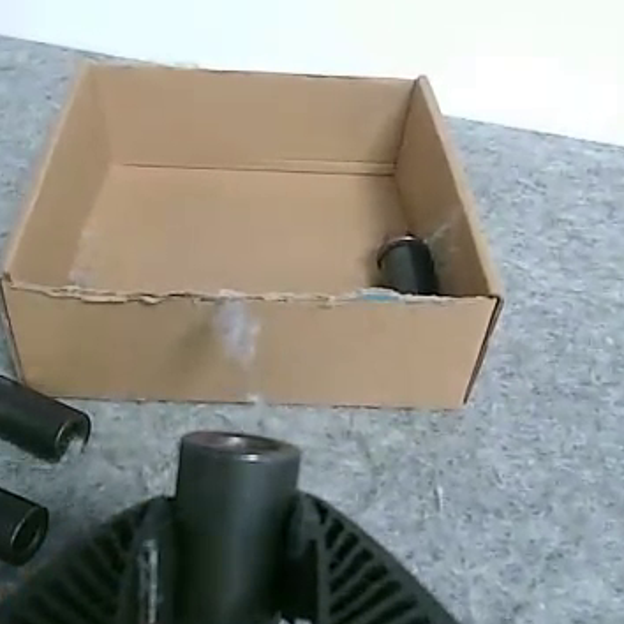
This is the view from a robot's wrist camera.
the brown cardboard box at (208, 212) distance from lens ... 13.8 inches.
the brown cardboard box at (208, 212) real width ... 5.9 inches.
